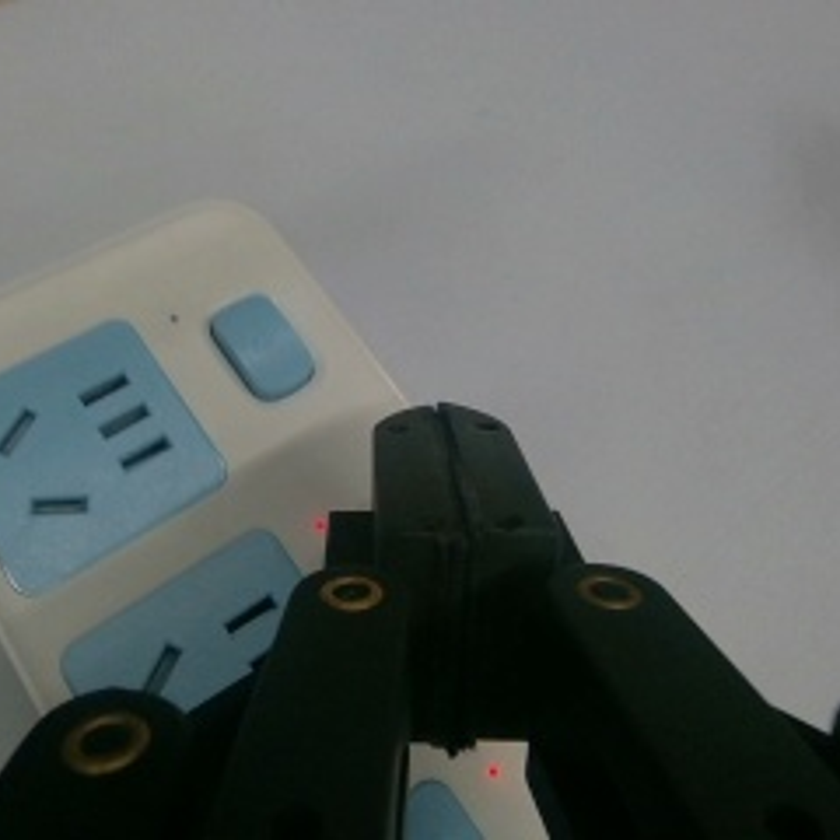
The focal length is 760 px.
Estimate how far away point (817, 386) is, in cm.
17.7
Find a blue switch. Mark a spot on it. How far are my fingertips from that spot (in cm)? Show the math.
Where the fingertips would meet: at (429, 470), depth ≈ 11.4 cm
Blue switch: at (264, 348), depth ≈ 12.4 cm
Forward = object depth − fingertip depth = 12.4 − 11.4 = 1.0 cm
Right of the fingertips ≈ -2.6 cm
Down from the fingertips ≈ -1.9 cm
Distance = √(forward² + right² + down²) = √(1.0² + (-2.6)² + (-1.9)²) = 3.4 cm
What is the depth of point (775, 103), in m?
0.21
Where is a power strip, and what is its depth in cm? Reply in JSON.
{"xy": [134, 411], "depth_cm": 11.7}
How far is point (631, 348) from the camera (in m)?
0.17
